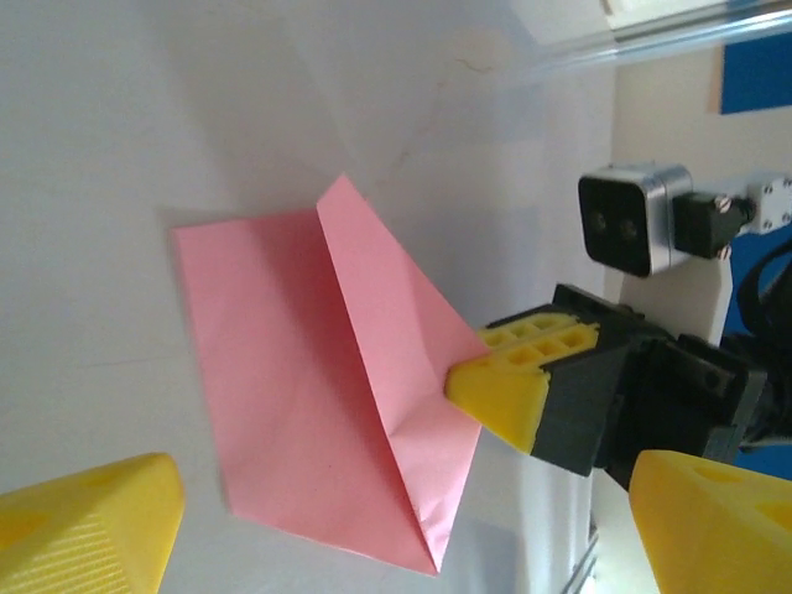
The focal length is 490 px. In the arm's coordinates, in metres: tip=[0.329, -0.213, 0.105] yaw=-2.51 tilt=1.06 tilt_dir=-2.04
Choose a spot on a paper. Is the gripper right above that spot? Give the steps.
Paper: at (298, 395)
Going straight down, the gripper lands at: (145, 411)
Gap right in the image ≈ 0.062 m
Gap up in the image ≈ -0.008 m (measured parallel to the ground, though from here the point appears above the landing spot)
Image right, in the arm's axes = (cos(yaw), sin(yaw)) = (cos(-2.51), sin(-2.51)) = (-0.807, -0.590)
Image up, in the arm's axes = (-sin(yaw), cos(yaw)) = (0.590, -0.807)
Move = gap right * image right + gap up * image up = 0.062 * (-0.807, -0.590) + (-0.008) * (0.590, -0.807) = (-0.055, -0.030) m
Goal = tip + move = (0.329, -0.213) + (-0.055, -0.030) = (0.274, -0.243) m
Length of the move = sqrt((-0.055)^2 + (-0.030)^2) = 0.063 m
Lined up (within 0.02 m)? 0.063 >= 0.02, so no
